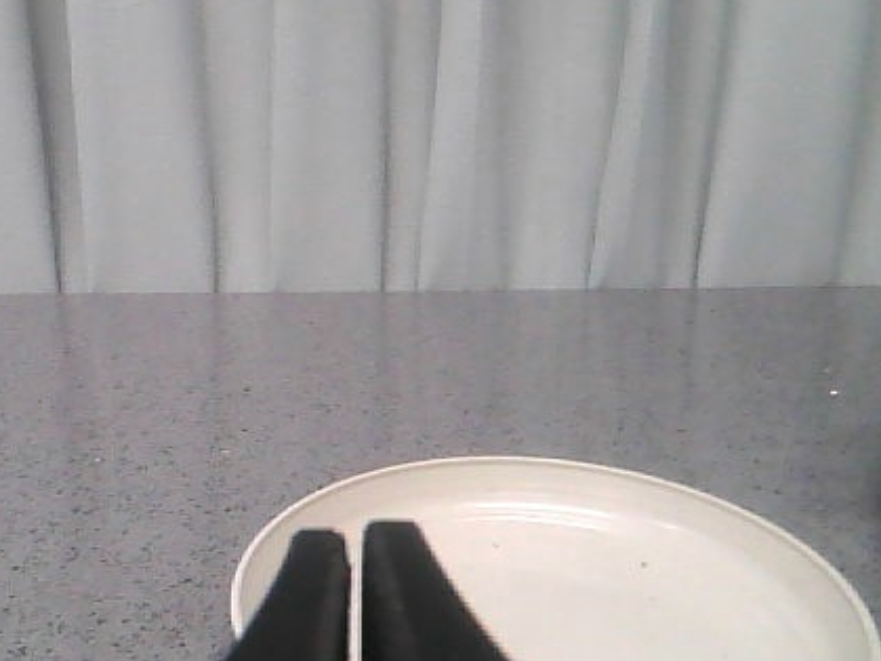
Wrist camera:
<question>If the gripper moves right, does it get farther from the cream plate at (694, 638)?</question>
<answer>No</answer>
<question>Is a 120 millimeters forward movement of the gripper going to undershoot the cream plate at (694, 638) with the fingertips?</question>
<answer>Yes</answer>
